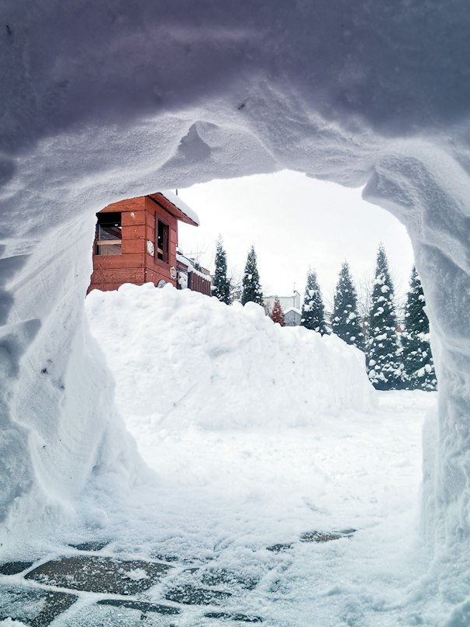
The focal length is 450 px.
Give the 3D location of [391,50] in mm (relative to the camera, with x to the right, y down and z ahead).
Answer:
(472, -770, 1458)

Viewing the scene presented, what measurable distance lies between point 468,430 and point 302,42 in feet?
5.86

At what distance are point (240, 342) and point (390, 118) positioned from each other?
690cm

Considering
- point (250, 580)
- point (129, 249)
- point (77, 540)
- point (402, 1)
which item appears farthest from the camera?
point (129, 249)

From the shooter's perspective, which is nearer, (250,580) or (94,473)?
(250,580)

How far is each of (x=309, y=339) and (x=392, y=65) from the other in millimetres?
8548

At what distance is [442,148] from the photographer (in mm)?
1548

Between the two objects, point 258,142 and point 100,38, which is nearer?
point 100,38

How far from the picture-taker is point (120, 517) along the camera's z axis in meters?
3.14

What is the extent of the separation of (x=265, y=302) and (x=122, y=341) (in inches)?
962

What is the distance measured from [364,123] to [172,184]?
1.31 meters

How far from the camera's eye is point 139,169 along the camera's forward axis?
224 cm

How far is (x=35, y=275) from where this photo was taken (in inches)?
118

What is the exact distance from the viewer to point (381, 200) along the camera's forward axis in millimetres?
2120

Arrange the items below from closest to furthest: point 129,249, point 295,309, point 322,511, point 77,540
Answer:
1. point 77,540
2. point 322,511
3. point 129,249
4. point 295,309

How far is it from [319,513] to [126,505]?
4.96 ft

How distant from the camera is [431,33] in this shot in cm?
142

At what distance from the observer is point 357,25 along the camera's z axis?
1.48 m

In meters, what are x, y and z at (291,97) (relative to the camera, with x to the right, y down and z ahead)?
(0.19, -0.70, 1.62)

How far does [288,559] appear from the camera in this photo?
238 cm

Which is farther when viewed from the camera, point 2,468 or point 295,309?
point 295,309

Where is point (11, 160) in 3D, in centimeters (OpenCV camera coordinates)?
(-94, -62, 205)

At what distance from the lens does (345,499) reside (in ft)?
11.8
